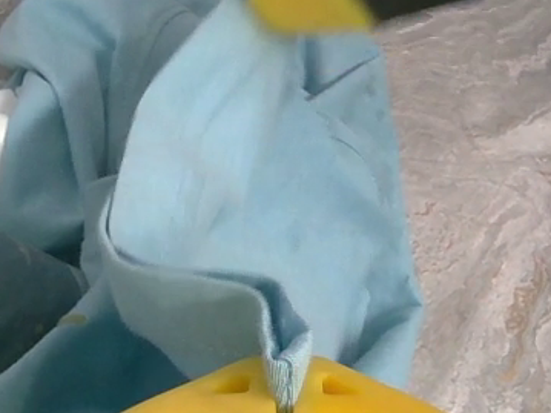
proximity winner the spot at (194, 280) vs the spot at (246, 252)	The spot at (194, 280)
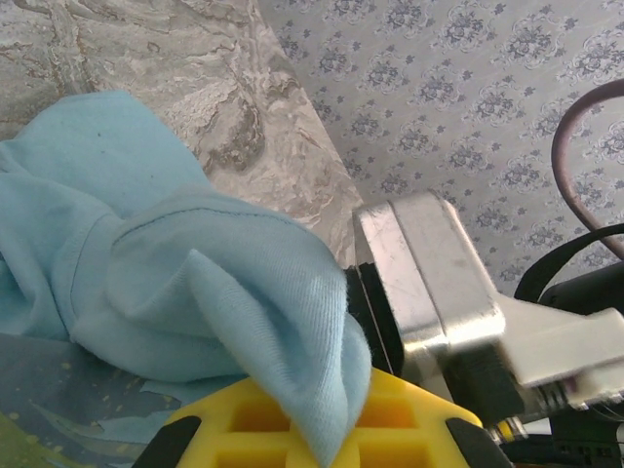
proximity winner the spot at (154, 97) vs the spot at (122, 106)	The spot at (122, 106)
